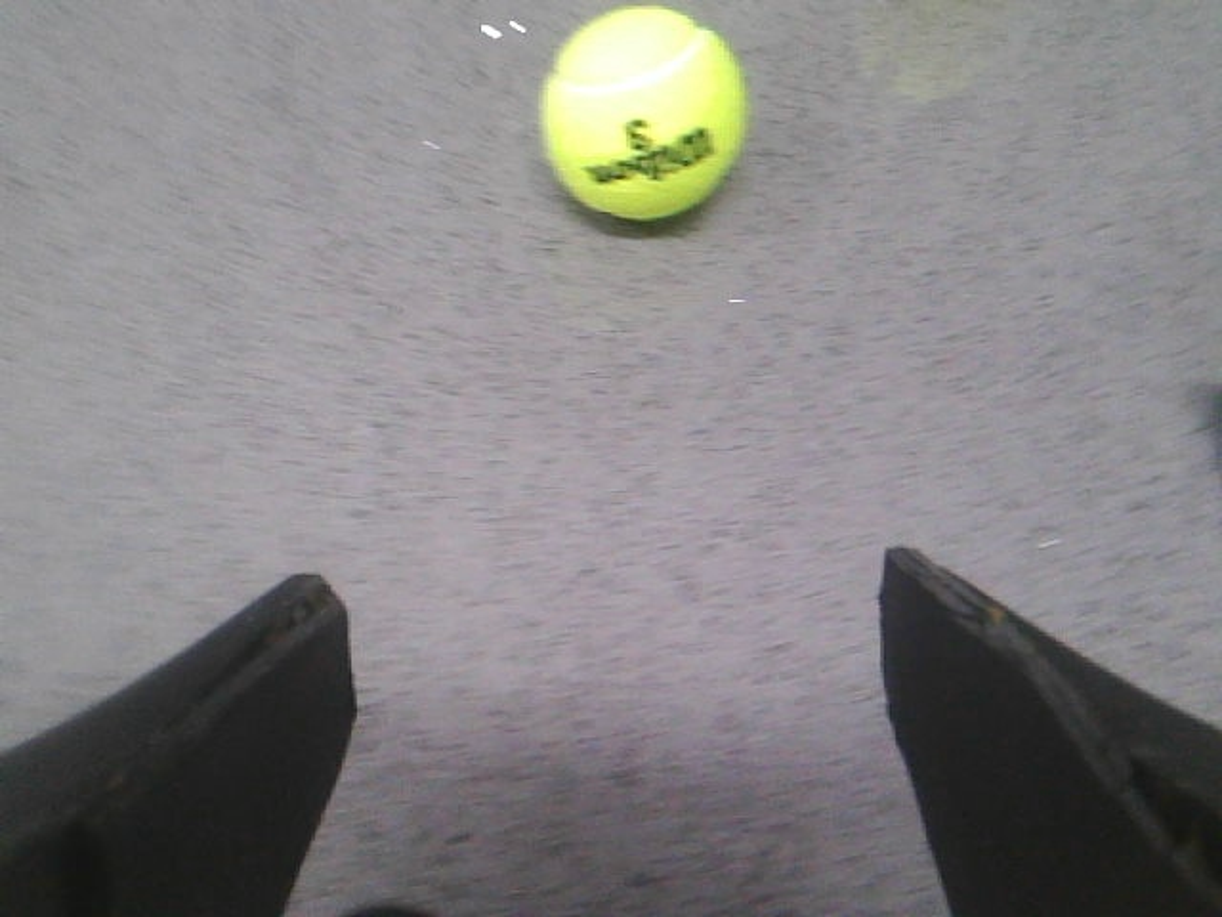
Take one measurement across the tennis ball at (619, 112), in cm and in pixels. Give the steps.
Real span ~ 6.6 cm
Edge pixels: (541, 112), (747, 112)
Span in pixels = 747 - 541 = 206 px
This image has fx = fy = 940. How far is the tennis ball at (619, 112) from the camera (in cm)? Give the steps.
Depth = focal length * real span / span in pixels = 940 * 6.6 / 206 = 30.1 cm
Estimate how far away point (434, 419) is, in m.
0.28
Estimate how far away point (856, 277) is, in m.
0.32
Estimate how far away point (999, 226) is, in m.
0.34
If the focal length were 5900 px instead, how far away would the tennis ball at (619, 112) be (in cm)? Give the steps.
Depth = focal length * real span / span in pixels = 5900 * 6.6 / 206 = 189.0 cm
